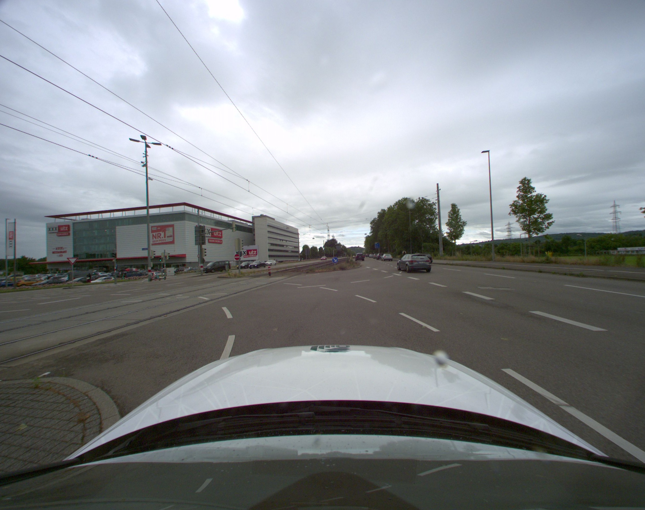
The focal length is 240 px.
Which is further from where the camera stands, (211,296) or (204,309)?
(211,296)

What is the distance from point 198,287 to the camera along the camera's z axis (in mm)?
13473

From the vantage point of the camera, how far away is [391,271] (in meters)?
19.2

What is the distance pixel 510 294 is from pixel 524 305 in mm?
1733

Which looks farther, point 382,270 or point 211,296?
point 382,270

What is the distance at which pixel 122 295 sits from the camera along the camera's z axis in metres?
11.7

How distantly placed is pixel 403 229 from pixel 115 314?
206ft

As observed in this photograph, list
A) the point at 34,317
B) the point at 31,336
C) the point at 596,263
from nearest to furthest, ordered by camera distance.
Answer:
the point at 31,336, the point at 34,317, the point at 596,263

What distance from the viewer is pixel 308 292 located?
9837mm

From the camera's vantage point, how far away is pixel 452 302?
714cm

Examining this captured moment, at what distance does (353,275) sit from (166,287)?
40.0 feet

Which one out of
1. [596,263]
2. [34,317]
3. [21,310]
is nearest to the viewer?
[34,317]

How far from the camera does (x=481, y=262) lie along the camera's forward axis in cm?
2469

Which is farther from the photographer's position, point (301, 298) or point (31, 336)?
point (301, 298)

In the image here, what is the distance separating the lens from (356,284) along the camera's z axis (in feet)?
40.2

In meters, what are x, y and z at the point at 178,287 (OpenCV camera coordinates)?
(-8.88, 1.99, 14.39)

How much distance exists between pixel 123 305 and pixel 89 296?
6.00 meters

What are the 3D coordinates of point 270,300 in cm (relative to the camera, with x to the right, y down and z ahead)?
(-193, 161, 832)

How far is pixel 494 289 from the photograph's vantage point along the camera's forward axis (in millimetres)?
9112

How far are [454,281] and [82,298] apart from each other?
18.4 m

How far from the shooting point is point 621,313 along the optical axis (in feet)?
17.8

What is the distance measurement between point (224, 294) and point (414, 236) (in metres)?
46.5

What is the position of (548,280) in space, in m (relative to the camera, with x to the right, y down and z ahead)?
(10.32, 1.23, 11.25)
